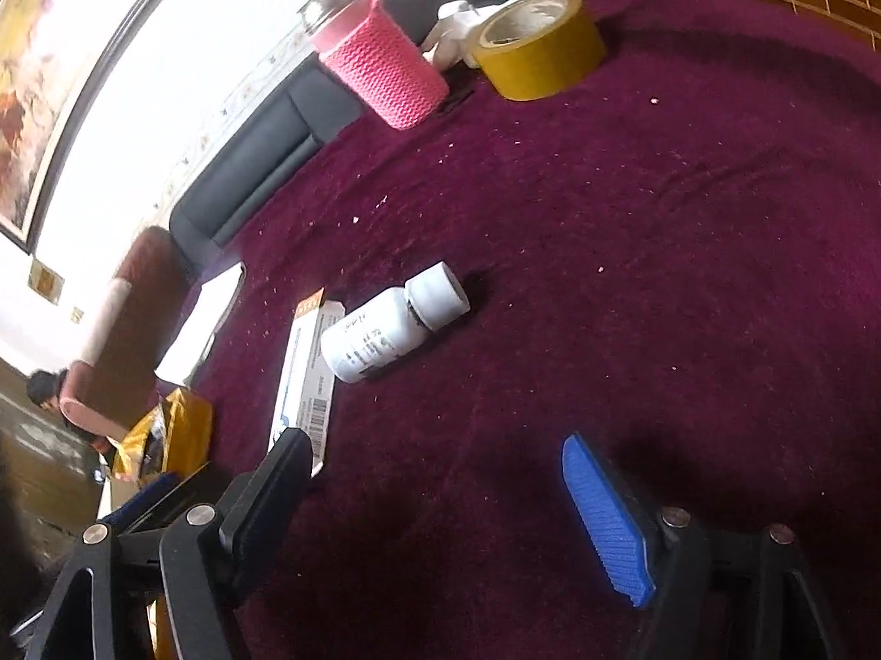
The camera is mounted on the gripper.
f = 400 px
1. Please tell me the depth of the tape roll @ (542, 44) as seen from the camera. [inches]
9.1in
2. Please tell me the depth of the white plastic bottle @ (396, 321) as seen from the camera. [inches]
7.8in
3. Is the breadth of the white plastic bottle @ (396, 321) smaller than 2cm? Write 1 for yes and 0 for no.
0
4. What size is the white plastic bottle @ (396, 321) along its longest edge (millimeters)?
82mm
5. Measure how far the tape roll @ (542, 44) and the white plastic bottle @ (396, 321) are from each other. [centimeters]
22.6cm
